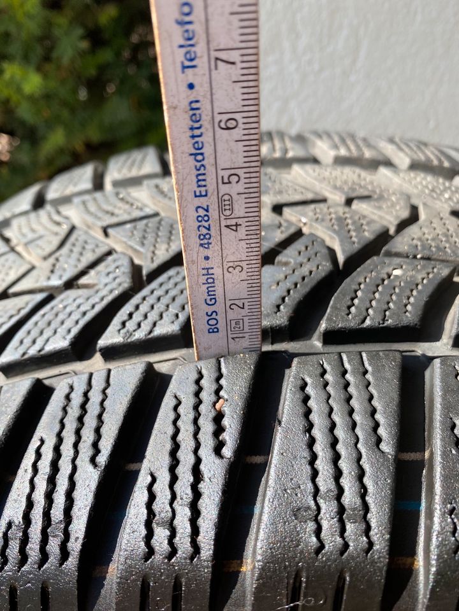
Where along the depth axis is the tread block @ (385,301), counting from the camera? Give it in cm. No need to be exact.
about 20 centimeters
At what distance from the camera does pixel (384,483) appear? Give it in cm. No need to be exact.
about 16 centimeters
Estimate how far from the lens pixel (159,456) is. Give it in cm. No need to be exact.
about 17 centimeters
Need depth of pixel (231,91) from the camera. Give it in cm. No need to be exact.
about 16 centimeters
